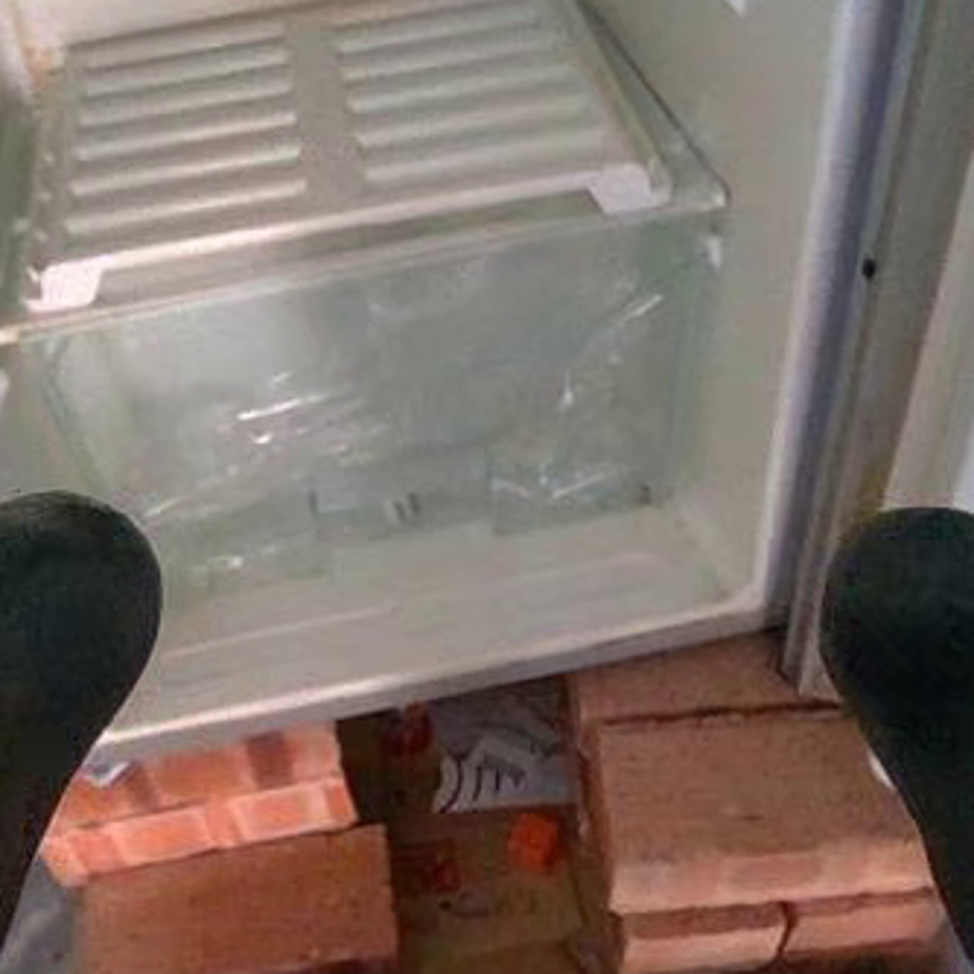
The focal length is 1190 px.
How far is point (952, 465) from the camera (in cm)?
42.5
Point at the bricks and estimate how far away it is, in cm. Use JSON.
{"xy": [249, 885], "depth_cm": 77.5}
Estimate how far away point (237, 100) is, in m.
0.648
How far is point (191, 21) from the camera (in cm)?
72.3
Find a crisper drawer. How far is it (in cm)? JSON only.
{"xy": [333, 348], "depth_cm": 62.3}
